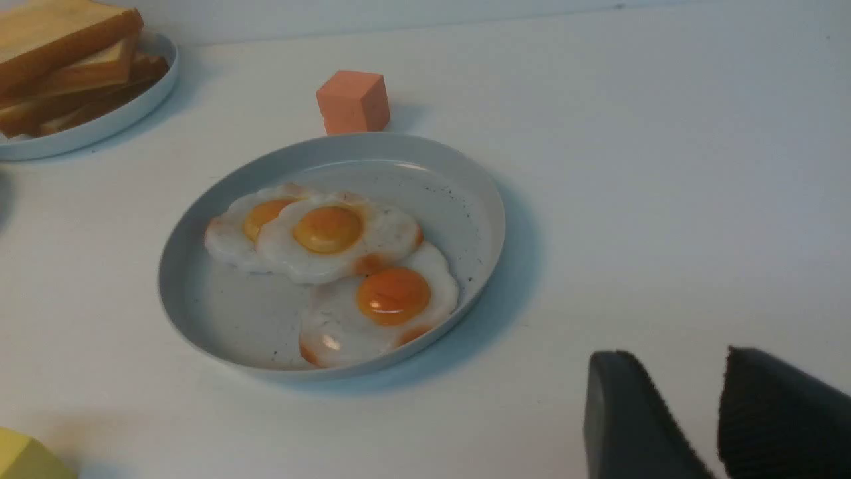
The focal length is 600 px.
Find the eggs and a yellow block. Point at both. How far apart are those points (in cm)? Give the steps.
Eggs: pixel (329, 229), depth ≈ 33.9 cm
Yellow block: pixel (26, 459), depth ≈ 23.5 cm
Difference in the image plane ≈ 13.6 cm
Depth difference = 33.9 - 23.5 = 10.4 cm
Straight-line distance = √(difference in the image plane² + depth difference²) = √(13.6² + 10.4²) = 17.1 cm
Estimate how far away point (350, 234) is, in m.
0.336
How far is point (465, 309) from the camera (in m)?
0.285
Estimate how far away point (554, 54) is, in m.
0.481
